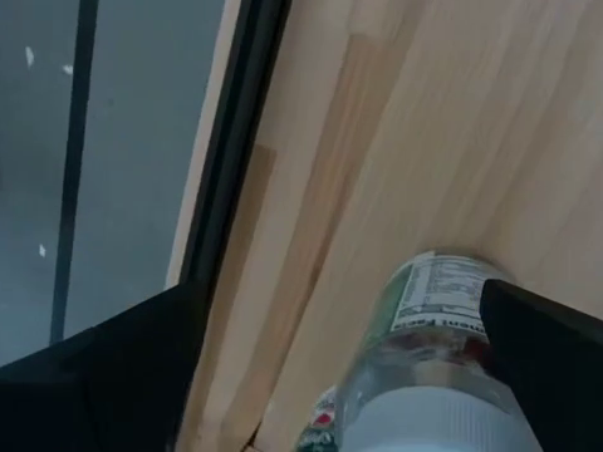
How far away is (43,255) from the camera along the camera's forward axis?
57.72 inches

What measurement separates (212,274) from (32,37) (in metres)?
1.366

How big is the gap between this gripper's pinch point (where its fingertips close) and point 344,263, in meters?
0.093

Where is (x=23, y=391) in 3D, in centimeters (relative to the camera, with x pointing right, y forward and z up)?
(-3.2, 4.7, -1.9)

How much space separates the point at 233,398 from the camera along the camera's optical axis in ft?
0.992

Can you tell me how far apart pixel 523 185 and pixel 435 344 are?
90 millimetres

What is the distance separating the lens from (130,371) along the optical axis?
68 millimetres

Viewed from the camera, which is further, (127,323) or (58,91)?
(58,91)

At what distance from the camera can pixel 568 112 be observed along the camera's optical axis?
150 mm

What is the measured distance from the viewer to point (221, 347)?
296mm

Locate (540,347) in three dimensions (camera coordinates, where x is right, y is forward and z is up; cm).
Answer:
(5.0, 8.2, -2.5)

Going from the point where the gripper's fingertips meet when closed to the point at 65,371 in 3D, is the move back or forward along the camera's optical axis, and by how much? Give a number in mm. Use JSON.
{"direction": "back", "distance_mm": 48}

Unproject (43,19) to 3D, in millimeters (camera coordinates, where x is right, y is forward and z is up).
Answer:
(-756, 1216, 606)

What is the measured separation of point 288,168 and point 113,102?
113.7 centimetres

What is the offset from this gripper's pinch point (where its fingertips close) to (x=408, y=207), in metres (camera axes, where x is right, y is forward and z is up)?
(0.034, 0.073, 0.028)

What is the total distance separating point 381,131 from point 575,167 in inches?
3.09

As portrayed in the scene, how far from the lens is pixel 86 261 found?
139.7 centimetres

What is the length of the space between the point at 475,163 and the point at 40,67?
1.467 metres

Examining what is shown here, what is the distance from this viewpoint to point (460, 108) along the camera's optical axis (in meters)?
0.164

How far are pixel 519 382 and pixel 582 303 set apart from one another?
10.1cm

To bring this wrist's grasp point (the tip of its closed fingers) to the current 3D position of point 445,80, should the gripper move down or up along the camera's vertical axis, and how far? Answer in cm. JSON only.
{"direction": "up", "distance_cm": 7.9}

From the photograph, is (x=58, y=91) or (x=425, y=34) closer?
(x=425, y=34)

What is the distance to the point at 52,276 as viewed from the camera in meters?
1.481

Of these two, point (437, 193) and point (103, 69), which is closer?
point (437, 193)

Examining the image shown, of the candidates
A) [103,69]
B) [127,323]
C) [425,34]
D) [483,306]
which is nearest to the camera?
[127,323]

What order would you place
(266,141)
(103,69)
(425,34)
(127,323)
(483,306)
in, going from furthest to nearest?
(103,69), (266,141), (425,34), (483,306), (127,323)

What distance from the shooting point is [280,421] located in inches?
9.68
